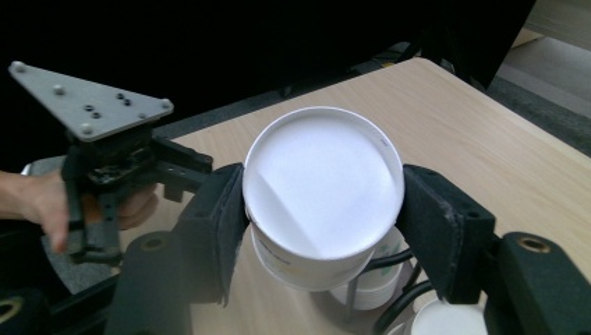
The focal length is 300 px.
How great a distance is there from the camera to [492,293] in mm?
66

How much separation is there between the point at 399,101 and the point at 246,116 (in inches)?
10.34

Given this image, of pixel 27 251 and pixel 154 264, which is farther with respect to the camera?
pixel 27 251

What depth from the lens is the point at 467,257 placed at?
7.1 cm

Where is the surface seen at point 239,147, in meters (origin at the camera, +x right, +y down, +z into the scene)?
(-0.088, -0.031, 0.477)

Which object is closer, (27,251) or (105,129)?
(105,129)

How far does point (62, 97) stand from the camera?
0.642 feet

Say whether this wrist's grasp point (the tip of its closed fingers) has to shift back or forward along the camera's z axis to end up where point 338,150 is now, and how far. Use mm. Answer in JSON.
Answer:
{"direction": "back", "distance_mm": 18}

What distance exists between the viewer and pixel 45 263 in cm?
42.9

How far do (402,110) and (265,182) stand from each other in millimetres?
450

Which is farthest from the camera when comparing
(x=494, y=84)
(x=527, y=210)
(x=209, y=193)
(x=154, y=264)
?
(x=494, y=84)

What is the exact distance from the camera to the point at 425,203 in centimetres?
8.3

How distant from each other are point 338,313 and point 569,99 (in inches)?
66.02

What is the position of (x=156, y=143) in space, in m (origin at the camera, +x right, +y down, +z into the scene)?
(-0.115, -0.020, 0.252)

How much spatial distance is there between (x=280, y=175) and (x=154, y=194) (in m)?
0.239

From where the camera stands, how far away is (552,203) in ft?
1.153

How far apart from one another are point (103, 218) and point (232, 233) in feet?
0.575

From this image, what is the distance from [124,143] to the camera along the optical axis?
0.737ft

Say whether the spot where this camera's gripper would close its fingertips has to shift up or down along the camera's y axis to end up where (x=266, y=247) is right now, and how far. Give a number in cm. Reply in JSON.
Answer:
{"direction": "down", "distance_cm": 1.8}

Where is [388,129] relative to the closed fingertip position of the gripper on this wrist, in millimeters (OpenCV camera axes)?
(135, -65, 353)

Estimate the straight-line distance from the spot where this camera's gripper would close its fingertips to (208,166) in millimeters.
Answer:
172

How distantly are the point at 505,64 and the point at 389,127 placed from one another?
154.6 centimetres

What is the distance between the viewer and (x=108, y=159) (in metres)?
0.221

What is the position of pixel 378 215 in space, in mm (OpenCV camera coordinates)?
(24, 14, 86)

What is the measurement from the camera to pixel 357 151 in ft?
0.309

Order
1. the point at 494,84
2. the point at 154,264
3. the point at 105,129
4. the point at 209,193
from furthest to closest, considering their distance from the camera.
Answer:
the point at 494,84 → the point at 105,129 → the point at 209,193 → the point at 154,264

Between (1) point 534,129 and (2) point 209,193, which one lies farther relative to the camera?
(1) point 534,129
